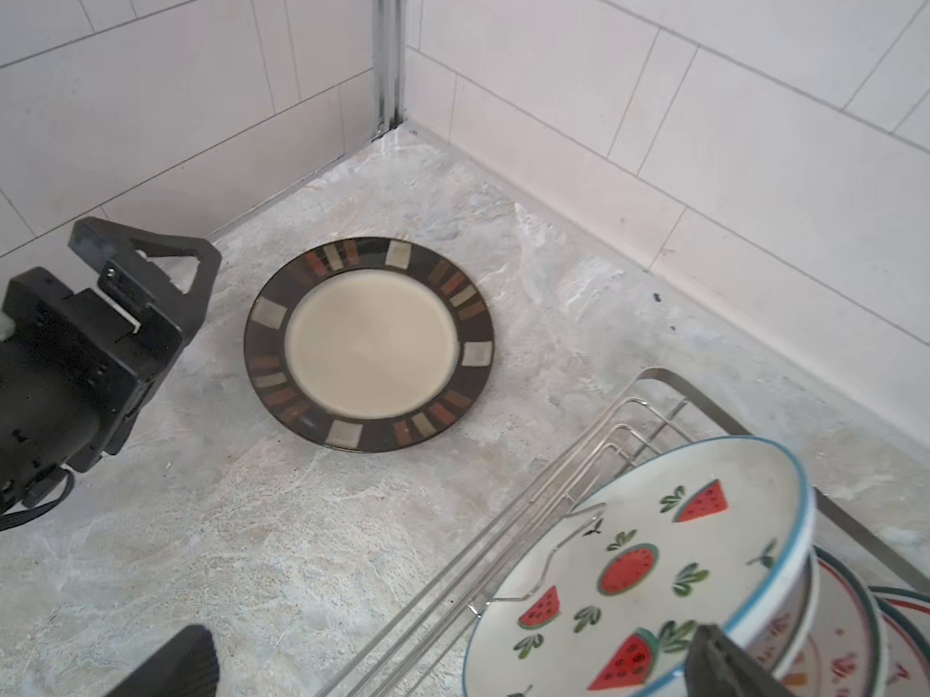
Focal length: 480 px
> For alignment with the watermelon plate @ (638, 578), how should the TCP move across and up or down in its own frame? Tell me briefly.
Move 97 mm to the right and 107 mm down.
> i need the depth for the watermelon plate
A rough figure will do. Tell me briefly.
241 mm, roughly.
